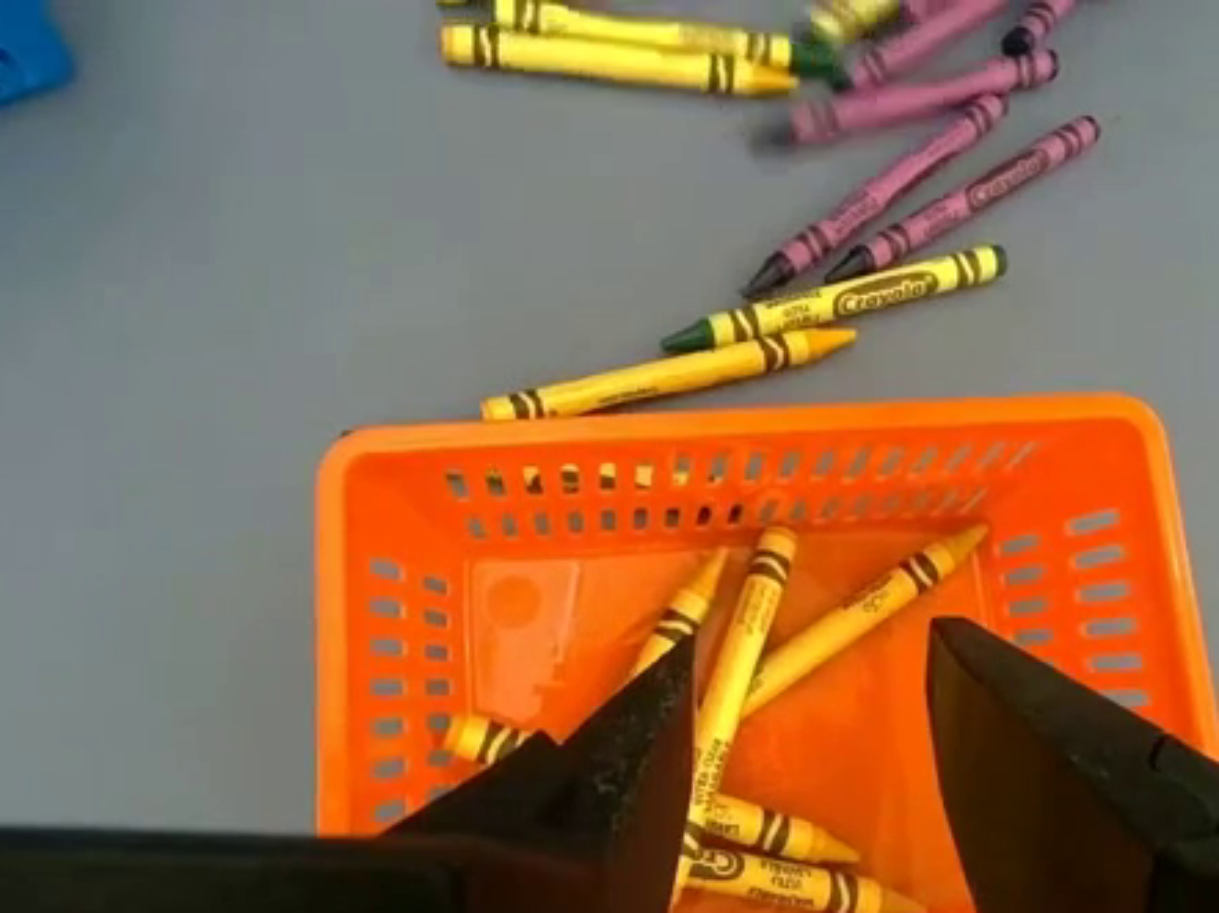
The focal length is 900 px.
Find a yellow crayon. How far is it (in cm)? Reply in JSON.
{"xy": [839, 630], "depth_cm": 20.0}
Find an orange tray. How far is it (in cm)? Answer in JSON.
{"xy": [514, 539], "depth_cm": 19.6}
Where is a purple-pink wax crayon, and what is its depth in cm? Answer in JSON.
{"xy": [814, 244], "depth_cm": 22.4}
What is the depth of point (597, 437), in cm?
15.6
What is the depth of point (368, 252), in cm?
21.6
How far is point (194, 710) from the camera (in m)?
0.190
